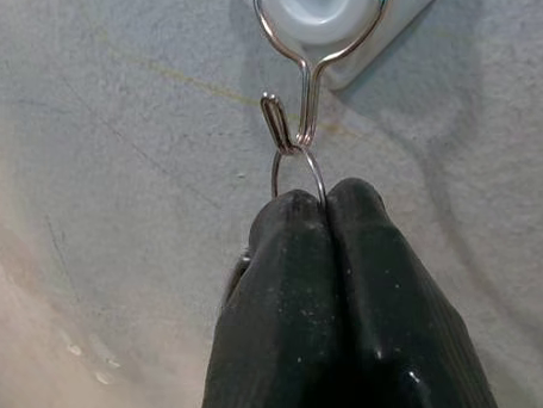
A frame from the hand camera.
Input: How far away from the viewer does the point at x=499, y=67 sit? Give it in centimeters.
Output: About 8.8 centimeters
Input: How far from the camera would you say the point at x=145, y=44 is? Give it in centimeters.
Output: About 14.2 centimeters
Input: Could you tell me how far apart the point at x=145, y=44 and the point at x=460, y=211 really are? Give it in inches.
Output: About 3.9 inches
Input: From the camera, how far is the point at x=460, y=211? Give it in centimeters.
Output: About 10.5 centimeters
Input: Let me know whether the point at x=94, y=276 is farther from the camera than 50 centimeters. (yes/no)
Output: No
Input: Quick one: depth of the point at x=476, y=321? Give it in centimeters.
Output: About 11.6 centimeters
